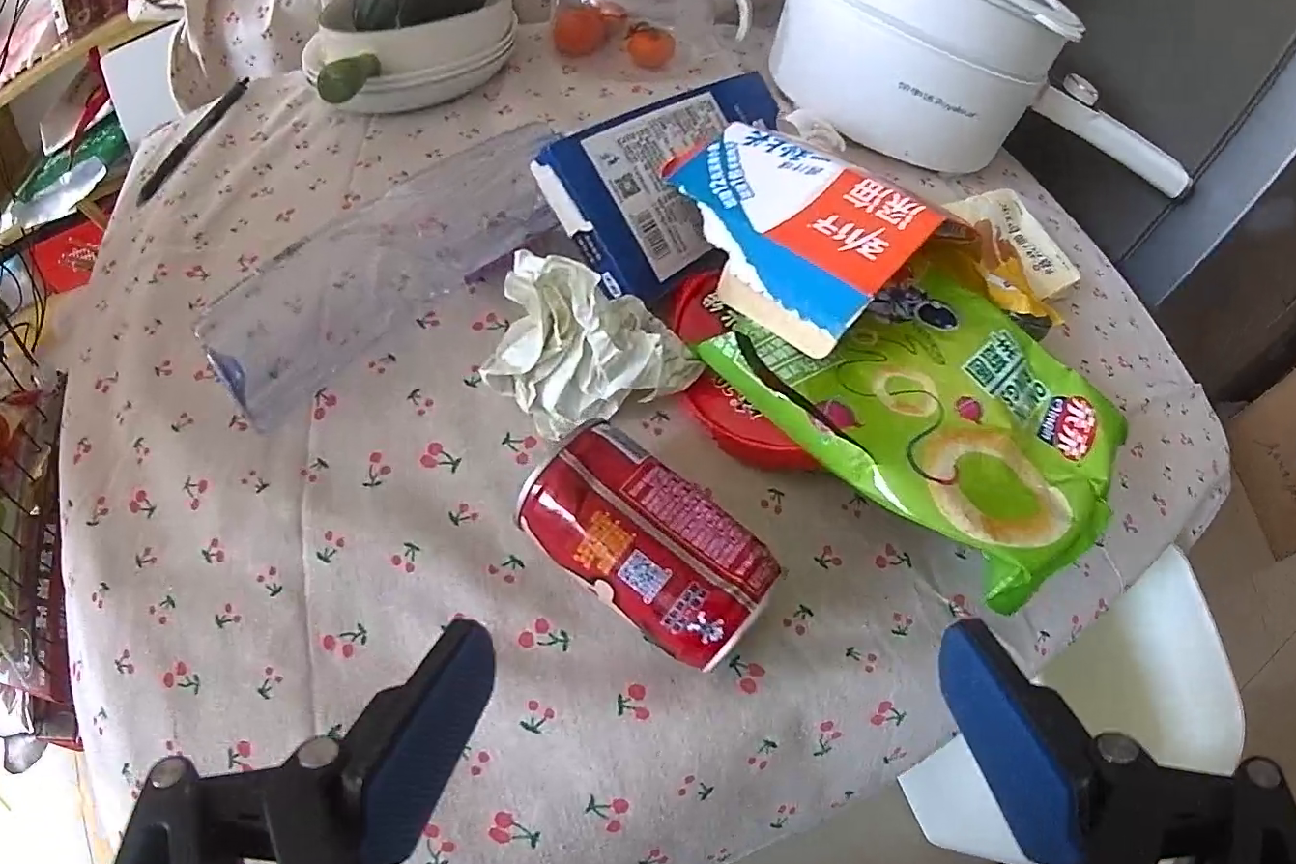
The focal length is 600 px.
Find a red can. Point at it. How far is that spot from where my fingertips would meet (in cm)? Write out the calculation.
Where the fingertips would meet: pixel (714, 622), depth ≈ 13.1 cm
Red can: pixel (614, 514), depth ≈ 18.7 cm
Ahead = object depth - fingertip depth = 18.7 - 13.1 = 5.6 cm
Right of the fingertips ≈ -3.2 cm
Down from the fingertips ≈ -2.0 cm
Distance = sqrt(ahead^2 + right^2 + down^2) = sqrt(5.6^2 + (-3.2)^2 + (-2.0)^2) = 6.8 cm
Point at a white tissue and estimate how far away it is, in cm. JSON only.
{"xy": [582, 353], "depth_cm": 22.4}
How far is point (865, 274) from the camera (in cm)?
21.8
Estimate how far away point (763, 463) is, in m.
0.257
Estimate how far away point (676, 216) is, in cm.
27.2
